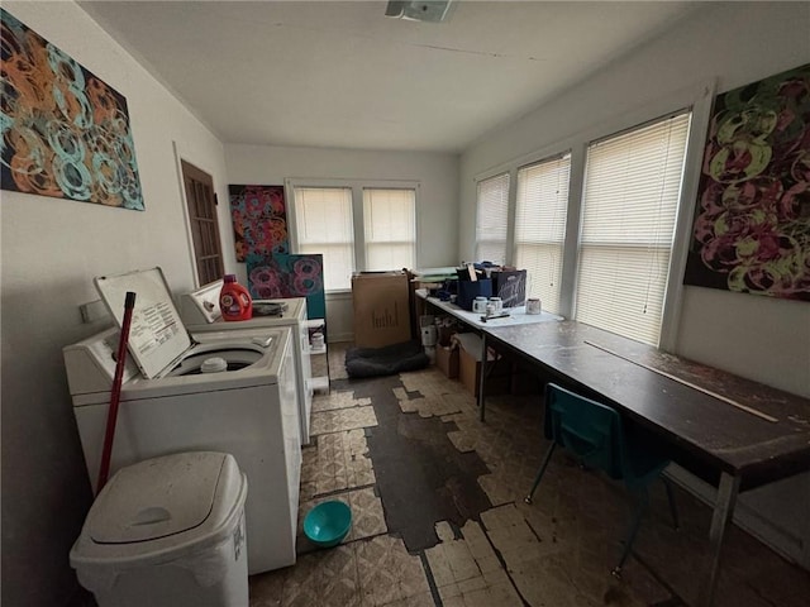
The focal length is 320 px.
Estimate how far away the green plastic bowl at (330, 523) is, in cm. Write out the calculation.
Endpoints: (302, 523), (352, 523)
Physical size ≈ 24.9 cm
Apparent size = 352 - 302 = 50 px
Depth = focal length * physical size / apparent size = 320 * 24.9 / 50 = 159.4 cm
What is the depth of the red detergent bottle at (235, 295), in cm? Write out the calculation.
Endpoints: (233, 274), (233, 321)
Physical size ≈ 30.0 cm
Apparent size = 321 - 274 = 47 px
Depth = focal length * physical size / apparent size = 320 * 30.0 / 47 = 204.3 cm
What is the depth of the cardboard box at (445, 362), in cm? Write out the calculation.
Endpoints: (449, 346), (449, 378)
Physical size ≈ 32.9 cm
Apparent size = 378 - 346 = 32 px
Depth = focal length * physical size / apparent size = 320 * 32.9 / 32 = 329.0 cm
